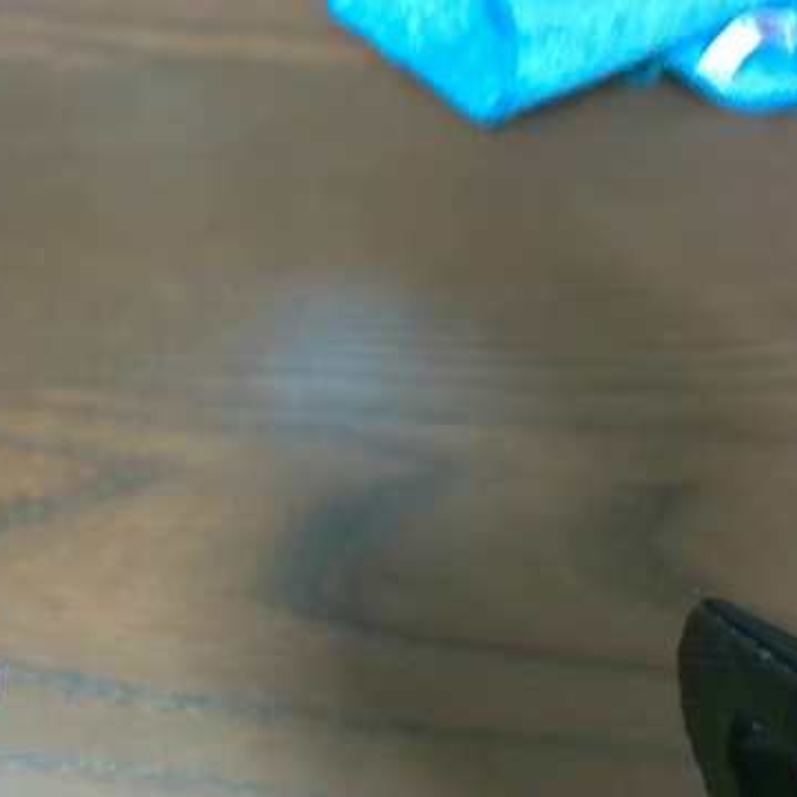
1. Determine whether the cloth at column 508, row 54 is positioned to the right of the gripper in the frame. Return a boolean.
true
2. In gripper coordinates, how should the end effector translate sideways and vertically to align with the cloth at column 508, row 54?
The in-plane displacement from the gripper axis to the cloth at column 508, row 54 amounts to 0.071 metres right and 0.077 metres up.
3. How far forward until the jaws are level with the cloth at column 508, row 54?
The approach depth from the fingertips to the cloth at column 508, row 54 is about 0.235 metres.
